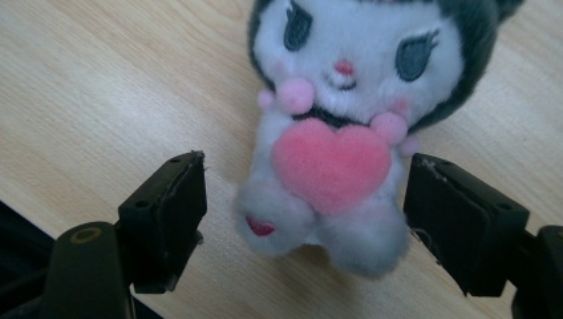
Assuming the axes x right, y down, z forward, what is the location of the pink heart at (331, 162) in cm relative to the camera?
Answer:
(1.2, 0.1, 7.2)
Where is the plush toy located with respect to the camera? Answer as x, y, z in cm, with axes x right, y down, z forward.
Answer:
(2.3, -2.4, 7.4)
